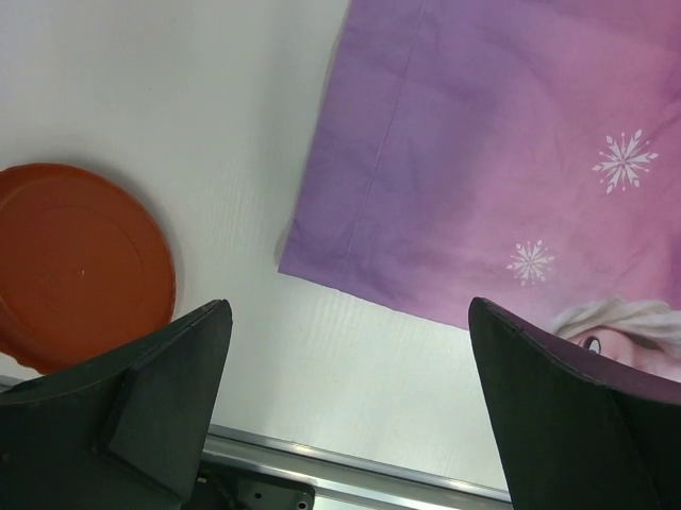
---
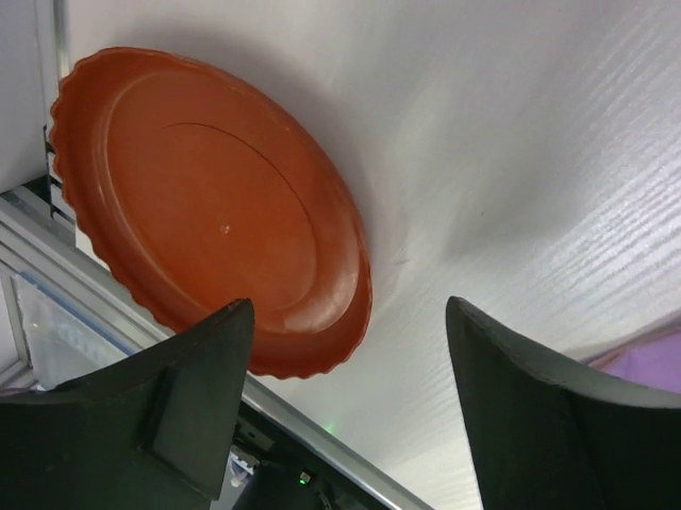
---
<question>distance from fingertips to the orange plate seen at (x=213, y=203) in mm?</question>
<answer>91</answer>
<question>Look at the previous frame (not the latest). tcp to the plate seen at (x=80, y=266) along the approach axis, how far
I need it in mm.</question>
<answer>122</answer>
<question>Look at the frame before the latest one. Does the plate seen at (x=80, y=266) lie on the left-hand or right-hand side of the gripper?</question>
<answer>left</answer>
